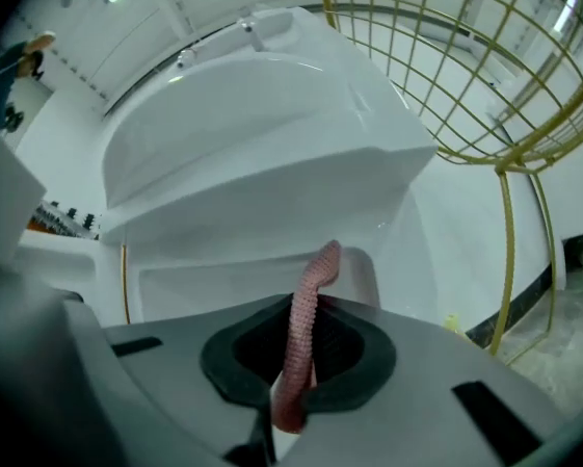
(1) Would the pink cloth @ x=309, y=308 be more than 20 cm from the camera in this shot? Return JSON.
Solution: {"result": false}
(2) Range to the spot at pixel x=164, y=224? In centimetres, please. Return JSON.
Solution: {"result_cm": 9.3}
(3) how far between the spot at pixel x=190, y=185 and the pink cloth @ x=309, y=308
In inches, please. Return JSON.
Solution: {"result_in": 3.5}
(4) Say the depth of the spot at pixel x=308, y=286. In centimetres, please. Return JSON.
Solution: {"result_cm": 9.0}
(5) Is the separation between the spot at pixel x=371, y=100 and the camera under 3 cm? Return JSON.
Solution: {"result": false}
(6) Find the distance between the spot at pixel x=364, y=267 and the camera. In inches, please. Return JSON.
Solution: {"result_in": 3.5}
